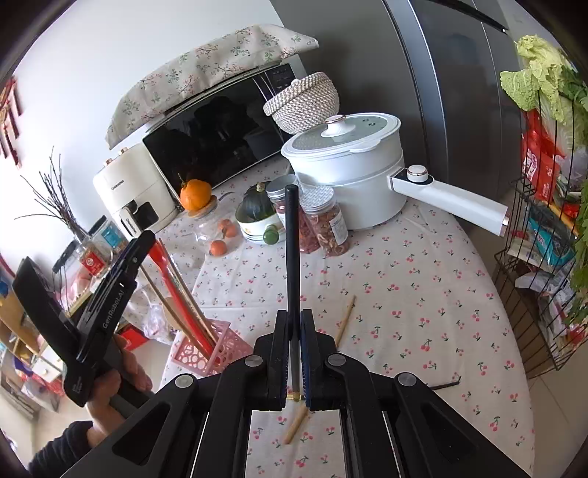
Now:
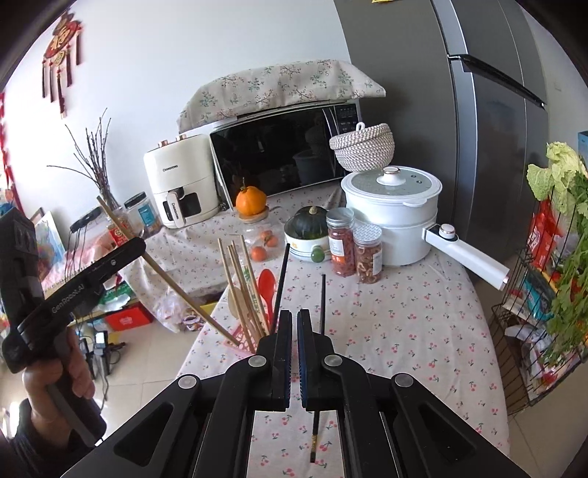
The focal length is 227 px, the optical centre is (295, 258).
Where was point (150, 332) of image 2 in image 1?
[149, 350]
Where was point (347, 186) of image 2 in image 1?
[287, 150]
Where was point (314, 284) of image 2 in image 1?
[275, 269]
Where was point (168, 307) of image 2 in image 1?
[152, 323]
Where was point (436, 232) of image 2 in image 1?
[404, 177]
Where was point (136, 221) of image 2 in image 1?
[103, 246]
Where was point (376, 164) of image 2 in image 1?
[319, 118]
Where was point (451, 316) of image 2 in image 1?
[443, 279]
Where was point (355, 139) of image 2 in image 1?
[286, 97]
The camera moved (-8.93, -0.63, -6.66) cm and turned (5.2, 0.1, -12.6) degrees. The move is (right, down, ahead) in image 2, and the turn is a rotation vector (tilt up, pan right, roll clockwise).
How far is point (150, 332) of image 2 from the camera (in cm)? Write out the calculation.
Match in image 1: (149, 350)
Lens distortion: too large to triangulate
Depth ≈ 88.7 cm
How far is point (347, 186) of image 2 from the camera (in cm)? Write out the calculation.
Match in image 1: (287, 150)
Lens distortion: too large to triangulate
Depth ≈ 47.1 cm
